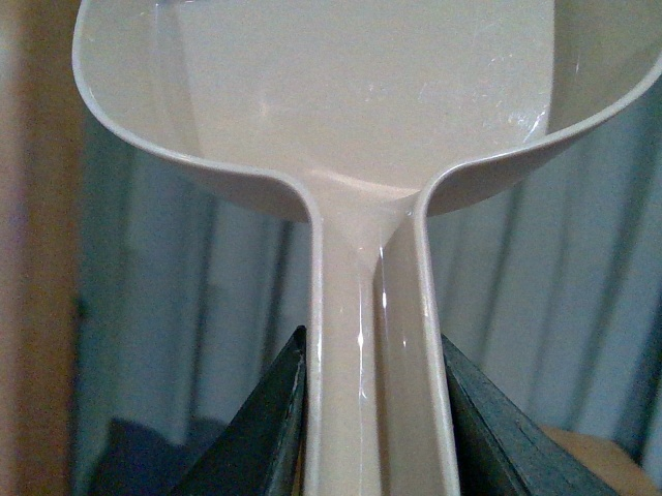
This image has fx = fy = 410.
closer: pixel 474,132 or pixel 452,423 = Pixel 452,423.
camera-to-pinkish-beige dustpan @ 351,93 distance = 7 inches.
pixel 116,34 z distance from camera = 7 inches.
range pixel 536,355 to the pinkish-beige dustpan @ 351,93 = 29 inches.
